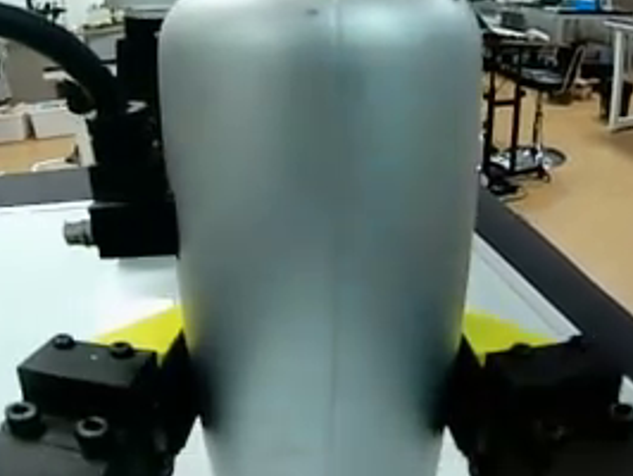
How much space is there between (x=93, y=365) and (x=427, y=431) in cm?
6.4

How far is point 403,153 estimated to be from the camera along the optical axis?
7.1 centimetres

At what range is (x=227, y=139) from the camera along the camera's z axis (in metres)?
0.071

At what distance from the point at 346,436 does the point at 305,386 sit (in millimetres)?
14

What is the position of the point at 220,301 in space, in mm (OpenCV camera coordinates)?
(-16, 11, 83)

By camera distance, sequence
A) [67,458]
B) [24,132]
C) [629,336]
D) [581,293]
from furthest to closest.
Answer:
[24,132]
[581,293]
[629,336]
[67,458]

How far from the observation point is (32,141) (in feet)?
10.969

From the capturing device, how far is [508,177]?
2359 millimetres

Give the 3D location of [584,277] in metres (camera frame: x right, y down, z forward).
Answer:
(0.229, 0.044, 0.392)

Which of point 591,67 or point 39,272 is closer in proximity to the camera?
point 39,272

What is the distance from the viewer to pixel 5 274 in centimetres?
41.7

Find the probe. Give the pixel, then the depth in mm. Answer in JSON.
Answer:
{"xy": [312, 324], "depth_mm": 79}

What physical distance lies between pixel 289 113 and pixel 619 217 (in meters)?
2.318

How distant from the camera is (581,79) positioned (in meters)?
3.616

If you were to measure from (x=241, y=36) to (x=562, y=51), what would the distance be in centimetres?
264.6

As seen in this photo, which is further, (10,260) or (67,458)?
(10,260)

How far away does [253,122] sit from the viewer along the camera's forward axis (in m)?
0.069

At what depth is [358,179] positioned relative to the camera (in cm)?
7.1
